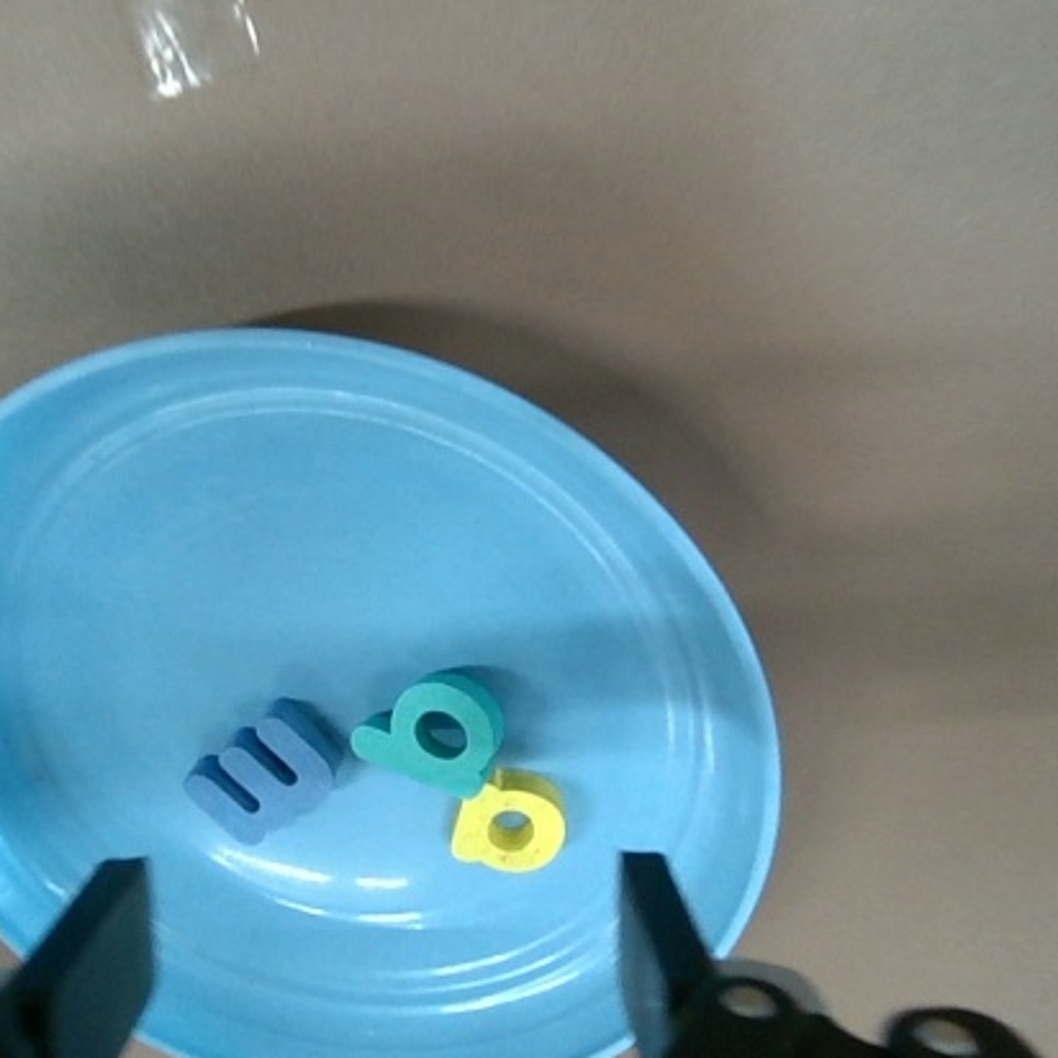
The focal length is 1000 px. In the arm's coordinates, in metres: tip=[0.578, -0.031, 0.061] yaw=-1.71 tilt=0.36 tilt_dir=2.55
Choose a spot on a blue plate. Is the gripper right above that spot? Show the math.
Blue plate: at (199, 527)
Spot straight below the gripper: (441, 703)
Gap right in the picture ≈ -0.053 m
Gap up in the picture ≈ 0.035 m
Picture right, in the arm's axes = (cos(yaw), sin(yaw)) = (cos(-1.71), sin(-1.71)) = (-0.139, -0.990)
Picture up, in the arm's axes = (-sin(yaw), cos(yaw)) = (0.990, -0.139)
Move = gap right × picture right + gap up × picture up = -0.053 × (-0.139, -0.990) + 0.035 × (0.990, -0.139) = (0.042, 0.048) m
New position = tip + move = (0.578, -0.031) + (0.042, 0.048) = (0.620, 0.017) m
Distance to move = √(0.042² + 0.048²) = 0.064 m
Lined up (within 0.02 m)? 0.064 ≥ 0.02, so no
